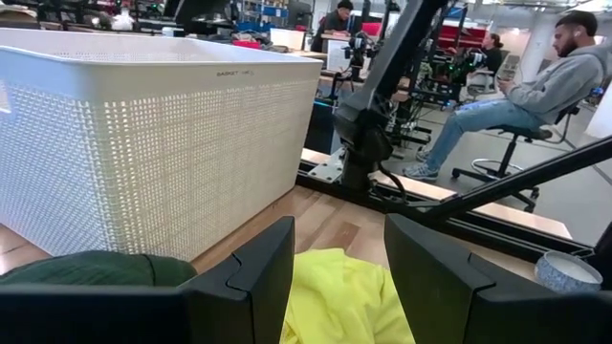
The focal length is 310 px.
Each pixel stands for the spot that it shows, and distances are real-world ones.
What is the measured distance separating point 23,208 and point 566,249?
2.349 ft

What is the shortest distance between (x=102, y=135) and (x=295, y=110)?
277 millimetres

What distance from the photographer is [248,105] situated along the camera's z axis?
339mm

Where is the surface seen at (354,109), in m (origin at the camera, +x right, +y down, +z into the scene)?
(0.069, -0.099, 0.468)

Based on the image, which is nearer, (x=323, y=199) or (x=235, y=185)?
(x=235, y=185)

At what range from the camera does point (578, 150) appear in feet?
1.370

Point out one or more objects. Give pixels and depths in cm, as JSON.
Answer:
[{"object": "yellow garment", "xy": [344, 296], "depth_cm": 28.3}]

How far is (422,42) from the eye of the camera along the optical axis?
17.95 inches

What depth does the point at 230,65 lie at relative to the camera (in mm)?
288

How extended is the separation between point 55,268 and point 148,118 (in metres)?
0.134

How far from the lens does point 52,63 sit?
195 millimetres

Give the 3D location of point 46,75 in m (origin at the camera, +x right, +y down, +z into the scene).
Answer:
(-0.174, -0.066, 0.203)

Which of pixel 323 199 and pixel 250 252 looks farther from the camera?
pixel 323 199

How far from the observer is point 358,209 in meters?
0.530

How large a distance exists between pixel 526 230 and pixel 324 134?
6.136 feet

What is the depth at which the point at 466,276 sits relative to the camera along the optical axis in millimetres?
62

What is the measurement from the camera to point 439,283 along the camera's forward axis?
6.9cm

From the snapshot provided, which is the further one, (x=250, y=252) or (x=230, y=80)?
(x=230, y=80)
